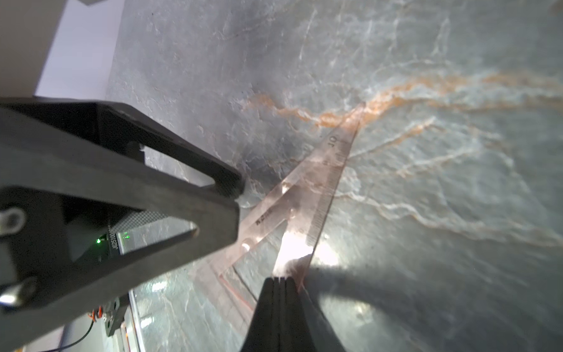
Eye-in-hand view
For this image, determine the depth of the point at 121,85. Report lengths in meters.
The depth is 0.330 m.

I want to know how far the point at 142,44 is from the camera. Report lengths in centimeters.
Estimated at 27.2 cm.

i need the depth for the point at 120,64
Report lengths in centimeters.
It's 34.2 cm away.

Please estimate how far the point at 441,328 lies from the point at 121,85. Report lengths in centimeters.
Looks like 44.1 cm.

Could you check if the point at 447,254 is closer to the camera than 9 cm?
yes

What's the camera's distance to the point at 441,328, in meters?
Roughly 0.066 m.

